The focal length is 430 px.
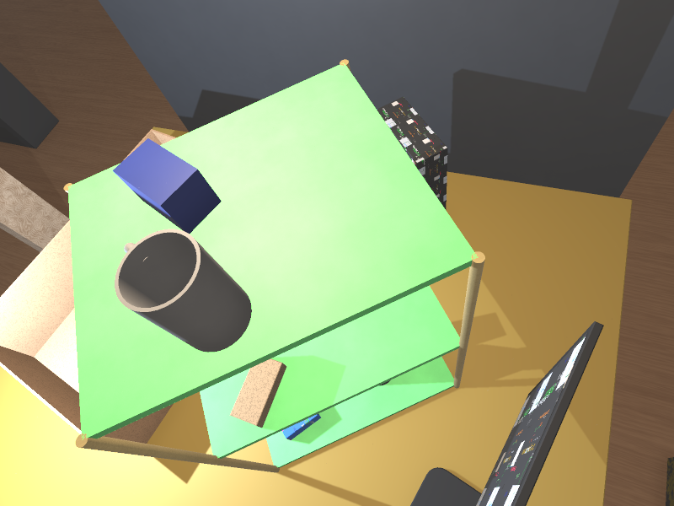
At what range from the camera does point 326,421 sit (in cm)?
80.5

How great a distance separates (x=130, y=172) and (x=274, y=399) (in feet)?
1.147

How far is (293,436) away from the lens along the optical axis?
79.3 cm

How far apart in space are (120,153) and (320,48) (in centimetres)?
179.6

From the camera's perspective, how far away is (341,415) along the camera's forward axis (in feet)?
2.641

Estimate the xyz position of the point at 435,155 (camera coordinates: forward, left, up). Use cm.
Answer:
(77.5, -17.9, 17.6)

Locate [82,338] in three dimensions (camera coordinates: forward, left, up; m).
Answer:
(0.409, 0.243, -0.082)

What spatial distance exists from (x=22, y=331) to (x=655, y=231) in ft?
6.447

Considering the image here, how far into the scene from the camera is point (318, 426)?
2.637ft

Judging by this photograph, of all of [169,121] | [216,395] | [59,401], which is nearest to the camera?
[216,395]

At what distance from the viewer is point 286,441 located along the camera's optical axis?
803 mm

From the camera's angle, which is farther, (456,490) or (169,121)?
(169,121)

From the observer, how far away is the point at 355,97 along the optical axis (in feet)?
1.616

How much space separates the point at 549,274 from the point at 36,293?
3.668ft

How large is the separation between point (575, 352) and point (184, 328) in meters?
0.352

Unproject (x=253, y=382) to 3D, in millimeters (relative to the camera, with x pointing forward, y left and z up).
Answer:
(589, 115, -178)

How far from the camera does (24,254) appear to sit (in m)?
2.134

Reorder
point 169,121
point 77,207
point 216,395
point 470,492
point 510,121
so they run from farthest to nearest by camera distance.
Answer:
point 169,121 → point 510,121 → point 470,492 → point 216,395 → point 77,207

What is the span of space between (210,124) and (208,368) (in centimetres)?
30.2

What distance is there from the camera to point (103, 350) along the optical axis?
39.8 centimetres

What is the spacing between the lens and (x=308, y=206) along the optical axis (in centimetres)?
43.0

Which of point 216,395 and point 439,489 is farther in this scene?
point 439,489
